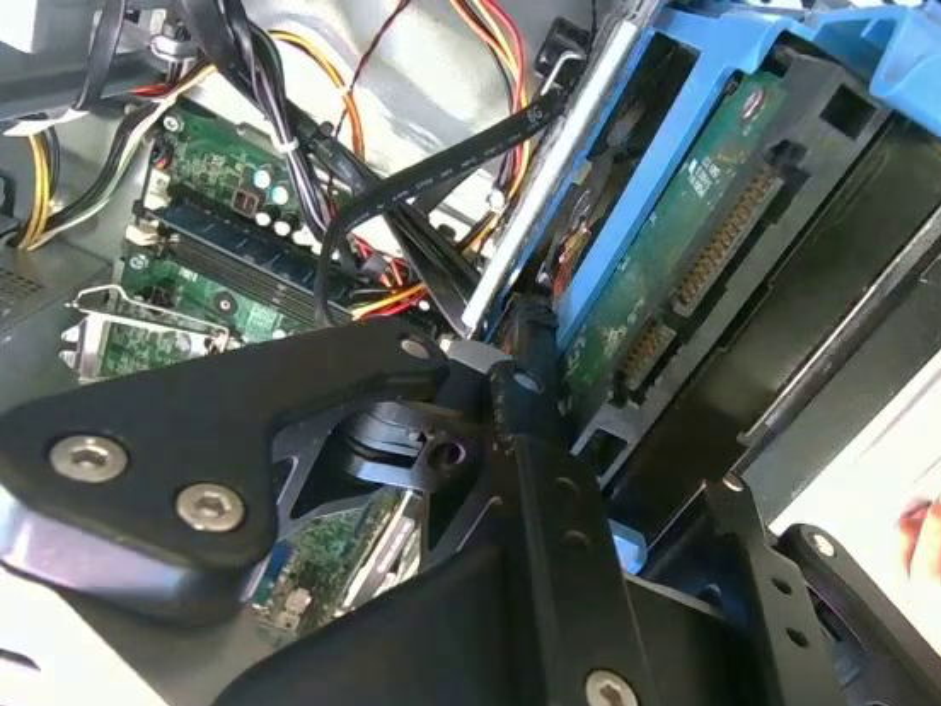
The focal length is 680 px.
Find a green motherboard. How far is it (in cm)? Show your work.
Position in the image: (619, 340)
Opposite edges: (575, 413), (783, 91)
Apparent size = √((783 − 575)² + (413 − 91)²) = 383 px
True size ≈ 6.4 cm
Depth = focal length × true size / apparent size = 680 × 6.4 / 383 = 11.4 cm
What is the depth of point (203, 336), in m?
0.335
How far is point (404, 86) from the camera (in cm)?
29.5
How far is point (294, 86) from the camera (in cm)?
29.0
